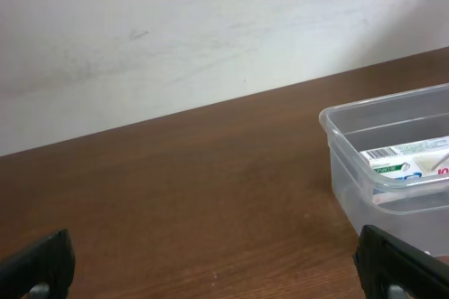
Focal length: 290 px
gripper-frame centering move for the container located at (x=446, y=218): 17.3 centimetres right; 7.8 centimetres down.
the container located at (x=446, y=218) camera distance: 21.9 centimetres.
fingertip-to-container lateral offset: 17.3 centimetres right.
